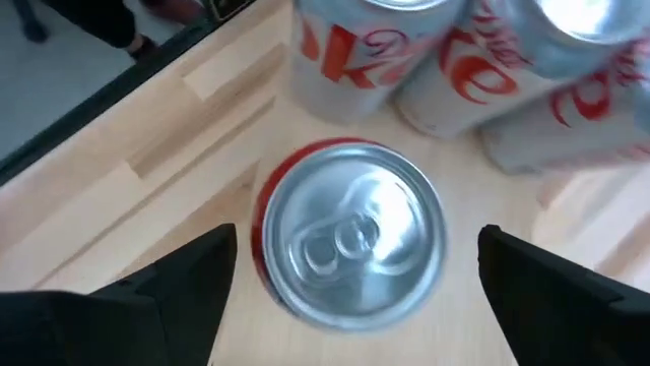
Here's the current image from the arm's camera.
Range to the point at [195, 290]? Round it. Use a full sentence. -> The point at [195, 290] sits 3 in from the camera.
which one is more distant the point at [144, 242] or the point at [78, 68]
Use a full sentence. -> Of the point at [144, 242] and the point at [78, 68], the one farther from the camera is the point at [78, 68].
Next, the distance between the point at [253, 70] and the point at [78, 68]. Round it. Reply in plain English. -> Straight-line distance, the point at [253, 70] to the point at [78, 68]: 45 in.
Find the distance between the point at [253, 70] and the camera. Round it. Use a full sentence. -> From the viewpoint of this photo, the point at [253, 70] is 14 in away.
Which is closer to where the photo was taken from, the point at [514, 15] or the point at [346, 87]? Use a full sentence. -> Of the point at [514, 15] and the point at [346, 87], the camera is closer to the point at [514, 15].
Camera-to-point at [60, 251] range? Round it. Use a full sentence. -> Looking through the camera, the point at [60, 251] is about 13 in away.
